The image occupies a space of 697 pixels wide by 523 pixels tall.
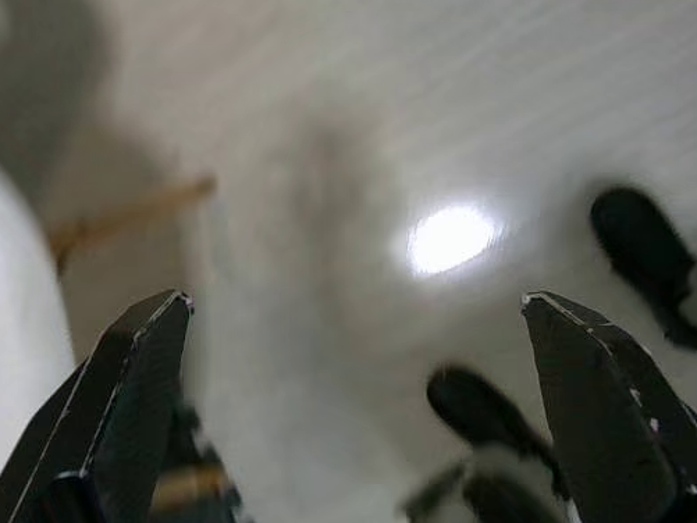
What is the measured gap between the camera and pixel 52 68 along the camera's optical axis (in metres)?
0.77

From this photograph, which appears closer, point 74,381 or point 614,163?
point 74,381

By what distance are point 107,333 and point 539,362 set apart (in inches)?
3.02

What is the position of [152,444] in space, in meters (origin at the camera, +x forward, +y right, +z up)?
(0.087, -0.030, -0.028)

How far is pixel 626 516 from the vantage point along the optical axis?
0.08 m

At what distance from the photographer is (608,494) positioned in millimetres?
82

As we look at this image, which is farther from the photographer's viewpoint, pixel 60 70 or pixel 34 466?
pixel 60 70

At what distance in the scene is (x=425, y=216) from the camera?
64.5cm

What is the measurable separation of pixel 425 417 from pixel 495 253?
21.0 cm

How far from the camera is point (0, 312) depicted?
315 mm

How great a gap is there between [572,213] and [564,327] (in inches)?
22.40

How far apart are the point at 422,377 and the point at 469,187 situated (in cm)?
22.7

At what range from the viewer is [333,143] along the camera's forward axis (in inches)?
25.63

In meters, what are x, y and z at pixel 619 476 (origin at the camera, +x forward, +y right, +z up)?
(0.080, 0.037, -0.029)

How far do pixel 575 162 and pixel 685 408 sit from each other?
591 mm

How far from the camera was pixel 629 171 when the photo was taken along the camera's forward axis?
0.62 metres

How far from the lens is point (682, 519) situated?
70 millimetres

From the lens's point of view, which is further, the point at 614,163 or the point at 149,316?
the point at 614,163

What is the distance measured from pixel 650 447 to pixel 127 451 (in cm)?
6.8

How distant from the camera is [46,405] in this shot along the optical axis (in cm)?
7.2

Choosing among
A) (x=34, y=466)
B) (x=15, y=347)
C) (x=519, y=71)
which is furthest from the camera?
(x=519, y=71)

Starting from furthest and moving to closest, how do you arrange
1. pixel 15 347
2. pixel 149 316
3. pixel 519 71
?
1. pixel 519 71
2. pixel 15 347
3. pixel 149 316

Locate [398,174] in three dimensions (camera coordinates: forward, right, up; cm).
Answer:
(64.4, 5.6, 9.9)
